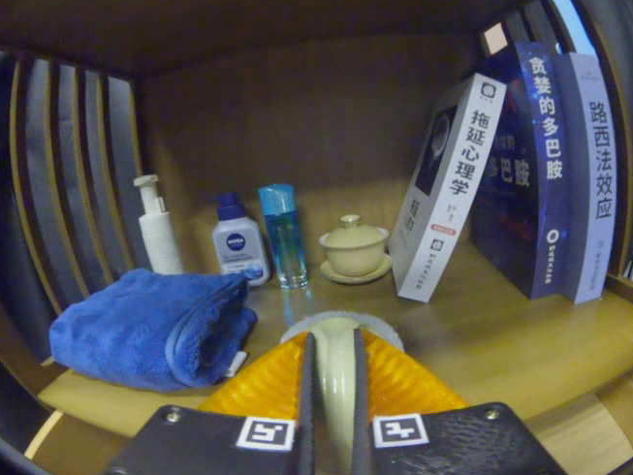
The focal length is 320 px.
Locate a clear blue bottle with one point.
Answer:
(284, 235)

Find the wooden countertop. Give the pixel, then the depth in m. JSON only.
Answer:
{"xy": [486, 345], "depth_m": 0.205}

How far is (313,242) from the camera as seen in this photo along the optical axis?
0.434m

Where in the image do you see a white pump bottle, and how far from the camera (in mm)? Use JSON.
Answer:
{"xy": [157, 227], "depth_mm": 350}

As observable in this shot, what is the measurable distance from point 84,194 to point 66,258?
3.39 inches

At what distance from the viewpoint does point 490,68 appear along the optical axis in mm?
232

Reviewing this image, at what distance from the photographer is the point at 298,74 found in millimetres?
374

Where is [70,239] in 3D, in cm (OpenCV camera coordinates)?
(-24.9, 1.0, 24.9)

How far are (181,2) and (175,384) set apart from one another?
367mm

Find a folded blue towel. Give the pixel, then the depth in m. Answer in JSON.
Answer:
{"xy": [150, 328], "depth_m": 0.197}

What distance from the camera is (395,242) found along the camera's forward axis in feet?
1.276

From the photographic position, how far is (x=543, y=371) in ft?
0.510

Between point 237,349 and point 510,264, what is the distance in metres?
0.282

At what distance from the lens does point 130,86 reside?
1.158 ft

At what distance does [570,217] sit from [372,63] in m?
0.332

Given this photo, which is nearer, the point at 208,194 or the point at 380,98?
the point at 380,98

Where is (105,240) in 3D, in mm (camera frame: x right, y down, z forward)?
(-247, 10, 312)

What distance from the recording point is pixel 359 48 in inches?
14.16

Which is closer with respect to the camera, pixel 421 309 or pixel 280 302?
pixel 421 309

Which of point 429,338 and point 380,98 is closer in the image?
point 429,338

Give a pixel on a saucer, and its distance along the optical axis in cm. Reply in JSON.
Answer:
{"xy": [363, 279], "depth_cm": 34.2}

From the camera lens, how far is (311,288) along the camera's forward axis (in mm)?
363

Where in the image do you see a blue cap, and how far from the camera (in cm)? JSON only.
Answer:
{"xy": [231, 204], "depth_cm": 36.4}
